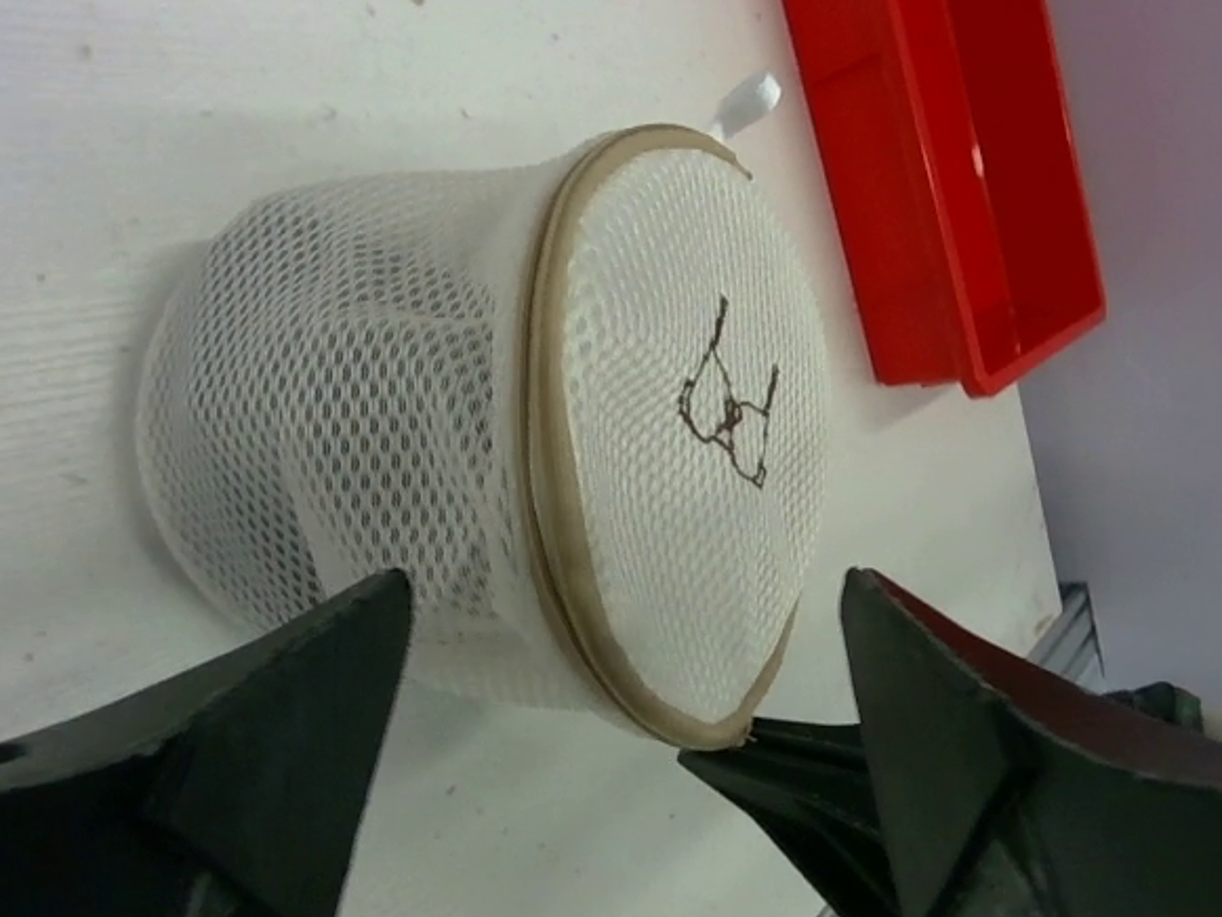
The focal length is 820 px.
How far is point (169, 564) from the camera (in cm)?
24.6
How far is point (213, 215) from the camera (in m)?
0.26
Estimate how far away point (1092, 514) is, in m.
0.78
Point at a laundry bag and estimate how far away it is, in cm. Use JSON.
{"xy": [531, 388], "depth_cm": 15.9}
